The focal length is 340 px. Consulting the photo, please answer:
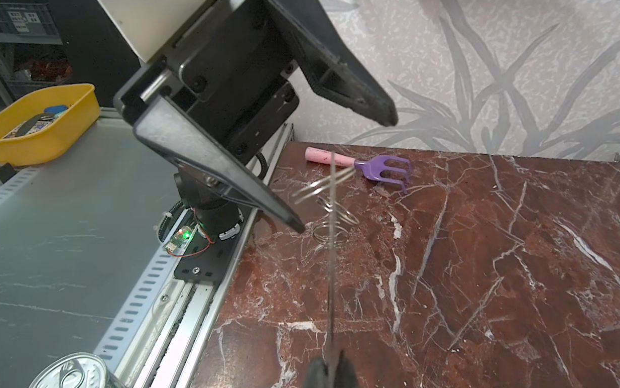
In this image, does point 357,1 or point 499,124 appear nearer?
point 357,1

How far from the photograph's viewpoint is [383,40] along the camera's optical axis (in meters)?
0.643

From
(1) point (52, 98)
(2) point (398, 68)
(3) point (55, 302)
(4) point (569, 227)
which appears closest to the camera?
(3) point (55, 302)

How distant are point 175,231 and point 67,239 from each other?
0.564ft

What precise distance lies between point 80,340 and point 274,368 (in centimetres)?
25.0

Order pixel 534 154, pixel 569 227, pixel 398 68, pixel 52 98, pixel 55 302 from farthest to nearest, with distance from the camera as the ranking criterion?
pixel 52 98 → pixel 534 154 → pixel 398 68 → pixel 569 227 → pixel 55 302

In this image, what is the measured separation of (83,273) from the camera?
0.518 meters

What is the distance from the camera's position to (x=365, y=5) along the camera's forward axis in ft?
2.013

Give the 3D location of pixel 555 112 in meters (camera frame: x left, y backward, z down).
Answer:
(-0.501, -0.662, -0.157)

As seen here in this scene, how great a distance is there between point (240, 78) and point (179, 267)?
0.395 m

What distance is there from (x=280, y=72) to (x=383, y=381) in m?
0.342

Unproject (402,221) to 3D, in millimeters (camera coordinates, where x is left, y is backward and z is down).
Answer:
(-153, -557, 41)

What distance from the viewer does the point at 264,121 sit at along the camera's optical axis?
19.4cm

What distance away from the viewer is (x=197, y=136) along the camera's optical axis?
14.1cm

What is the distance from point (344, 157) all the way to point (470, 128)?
29.8 centimetres

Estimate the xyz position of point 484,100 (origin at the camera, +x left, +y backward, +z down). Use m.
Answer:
(-0.360, -0.675, -0.181)

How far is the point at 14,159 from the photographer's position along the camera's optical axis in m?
0.692

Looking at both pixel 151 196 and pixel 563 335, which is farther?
pixel 151 196

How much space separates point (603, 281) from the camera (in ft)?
1.505

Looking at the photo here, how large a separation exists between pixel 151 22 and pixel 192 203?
336 millimetres

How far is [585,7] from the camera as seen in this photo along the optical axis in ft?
1.788

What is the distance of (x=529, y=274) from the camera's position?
473 millimetres
